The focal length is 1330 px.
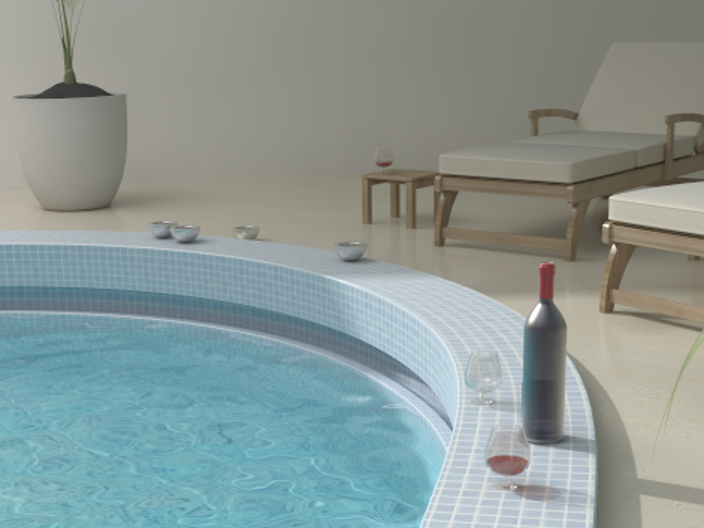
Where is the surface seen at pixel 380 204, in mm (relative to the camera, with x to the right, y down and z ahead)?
(160, -337, 7655)

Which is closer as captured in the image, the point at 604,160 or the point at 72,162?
the point at 604,160

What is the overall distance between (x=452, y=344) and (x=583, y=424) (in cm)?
87

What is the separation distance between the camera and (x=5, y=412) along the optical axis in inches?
184

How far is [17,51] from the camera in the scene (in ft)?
27.7

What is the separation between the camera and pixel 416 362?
4587 millimetres

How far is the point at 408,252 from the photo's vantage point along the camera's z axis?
243 inches

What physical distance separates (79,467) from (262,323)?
5.98ft

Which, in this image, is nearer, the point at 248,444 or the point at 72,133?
the point at 248,444

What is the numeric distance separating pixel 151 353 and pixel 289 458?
147 cm

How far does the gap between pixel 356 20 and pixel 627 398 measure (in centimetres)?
553

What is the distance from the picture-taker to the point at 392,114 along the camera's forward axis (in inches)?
359

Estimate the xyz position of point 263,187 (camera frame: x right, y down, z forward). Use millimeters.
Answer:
(-560, -478, 8445)

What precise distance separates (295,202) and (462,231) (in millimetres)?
1788

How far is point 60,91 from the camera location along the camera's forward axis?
24.7 feet

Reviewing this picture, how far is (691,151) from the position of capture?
6742mm

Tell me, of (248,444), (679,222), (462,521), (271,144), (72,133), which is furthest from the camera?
(271,144)

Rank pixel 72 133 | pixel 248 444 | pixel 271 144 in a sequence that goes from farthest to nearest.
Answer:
1. pixel 271 144
2. pixel 72 133
3. pixel 248 444

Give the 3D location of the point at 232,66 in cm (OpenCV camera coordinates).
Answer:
(-79, -128, 880)

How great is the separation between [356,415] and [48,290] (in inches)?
89.9

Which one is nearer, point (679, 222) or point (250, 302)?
point (679, 222)

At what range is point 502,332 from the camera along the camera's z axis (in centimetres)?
431

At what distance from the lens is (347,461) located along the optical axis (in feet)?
13.5
